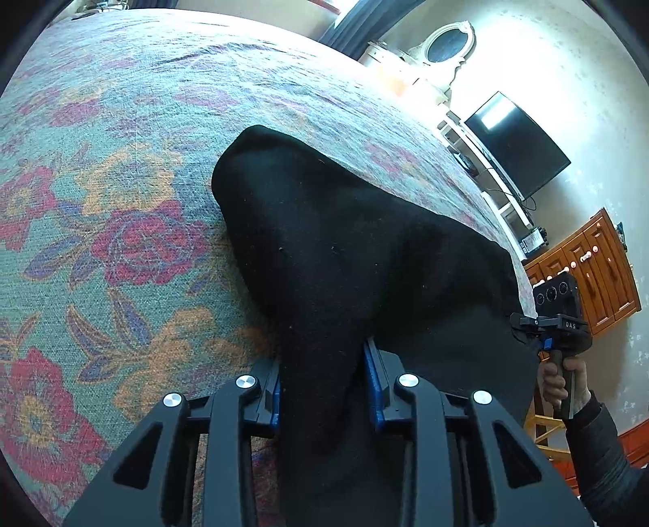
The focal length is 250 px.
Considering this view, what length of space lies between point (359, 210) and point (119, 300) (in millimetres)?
133

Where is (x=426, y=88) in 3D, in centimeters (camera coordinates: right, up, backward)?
(89.9, 163.6, -163.3)

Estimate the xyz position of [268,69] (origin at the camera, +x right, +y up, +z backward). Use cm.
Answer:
(-10.2, 36.3, -32.6)

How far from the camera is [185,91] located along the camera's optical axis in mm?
183

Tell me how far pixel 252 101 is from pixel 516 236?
179.5 cm

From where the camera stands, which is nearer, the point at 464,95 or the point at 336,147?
the point at 336,147

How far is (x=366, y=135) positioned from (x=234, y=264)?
1.069 ft

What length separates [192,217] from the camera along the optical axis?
0.124 m

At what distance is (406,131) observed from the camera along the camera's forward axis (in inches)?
20.83

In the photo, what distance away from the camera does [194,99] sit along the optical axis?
7.20 inches

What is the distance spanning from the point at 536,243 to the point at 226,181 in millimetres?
1797

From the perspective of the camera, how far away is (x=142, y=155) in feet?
0.400

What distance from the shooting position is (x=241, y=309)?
117 mm

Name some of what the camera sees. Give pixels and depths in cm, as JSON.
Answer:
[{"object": "black pants", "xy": [324, 251], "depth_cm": 11.0}, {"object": "flowered bedspread", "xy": [121, 202], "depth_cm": 10.1}, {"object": "dark television", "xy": [517, 146], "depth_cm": 120.0}]

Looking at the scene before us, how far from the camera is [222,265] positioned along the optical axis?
0.123 m

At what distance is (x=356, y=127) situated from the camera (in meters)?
0.346

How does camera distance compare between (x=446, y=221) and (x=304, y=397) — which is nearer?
(x=304, y=397)

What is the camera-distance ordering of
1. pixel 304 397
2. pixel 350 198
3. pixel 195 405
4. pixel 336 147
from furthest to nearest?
pixel 336 147, pixel 350 198, pixel 304 397, pixel 195 405
